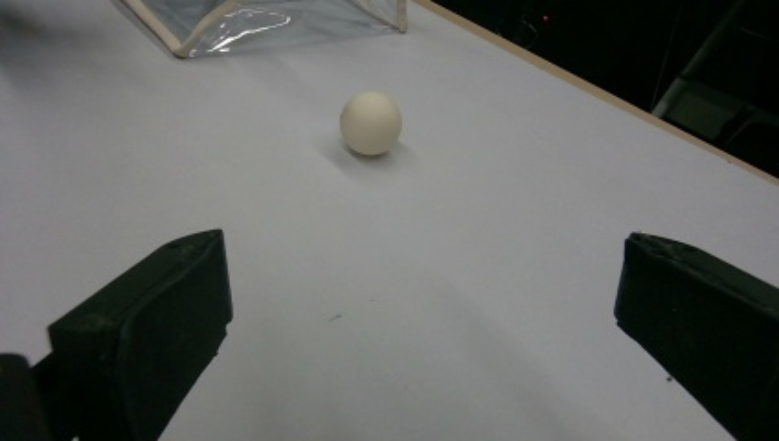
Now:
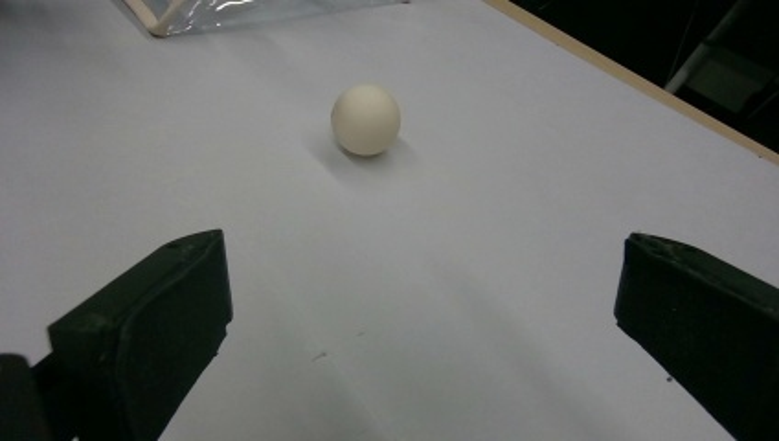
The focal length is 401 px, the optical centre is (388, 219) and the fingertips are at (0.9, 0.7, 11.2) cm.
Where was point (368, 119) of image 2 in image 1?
[374, 122]
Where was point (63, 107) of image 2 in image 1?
[96, 113]
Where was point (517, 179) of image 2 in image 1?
[510, 179]
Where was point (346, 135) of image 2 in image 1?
[353, 135]
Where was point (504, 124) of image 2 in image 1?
[496, 133]
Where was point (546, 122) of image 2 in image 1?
[535, 132]
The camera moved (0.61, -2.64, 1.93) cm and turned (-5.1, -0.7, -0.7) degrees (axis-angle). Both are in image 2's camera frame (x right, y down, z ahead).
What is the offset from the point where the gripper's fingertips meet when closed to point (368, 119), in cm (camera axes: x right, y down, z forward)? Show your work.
In image 1: (374, 122)
Lens distortion: small
Corrected for the turn = (374, 122) rotated by (5.1, 0.7, 0.7) degrees = (380, 83)
Shift in y = 83 - 119 = -36 px
Pixels from centre = 83 - 219 = -136 px
Depth = (focal length × move down - pixels from centre × move ahead) / shift = (401 × (-2.64) - (-136) × 1.93) / (-36) = (-1058.64 - (-262.48)) / (-36) = -796.16 / (-36) = 22.1 cm
Right of the camera = (x - centre x) × depth / focal length = (368 - 388) × 22.1 / 401 = -1.1 cm
Down from the camera = (y - centre y) × depth / focal length = (119 - 219) × 22.1 / 401 = -5.5 cm
Offset = (right, down, depth) - fingertips = (-1.1, -5.5, 22.1) - (0.9, 0.7, 11.2) = (-2.0, -6.2, 10.9) cm
If I closed now, would that point be between the fingertips? no
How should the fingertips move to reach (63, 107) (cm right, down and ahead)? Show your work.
In image 1: (96, 113)
Lens distortion: small
Corrected for the turn = (96, 113) rotated by (5.1, 0.7, 0.7) degrees = (97, 71)
Shift in y = 71 - 107 = -36 px
Pixels from centre = 71 - 219 = -148 px
Depth = (focal length × move down - pixels from centre × move ahead) / shift = (401 × (-2.64) - (-148) × 1.93) / (-36) = (-1058.64 - (-285.64)) / (-36) = -773 / (-36) = 21.5 cm
Right of the camera ≈ -17.7 cm
Down from the camera ≈ -6.1 cm
Offset = (right, down, depth) - fingertips = (-17.7, -6.1, 21.5) - (0.9, 0.7, 11.2) = (-18.6, -6.8, 10.3) cm
If I closed now, would that point be between the fingertips? no
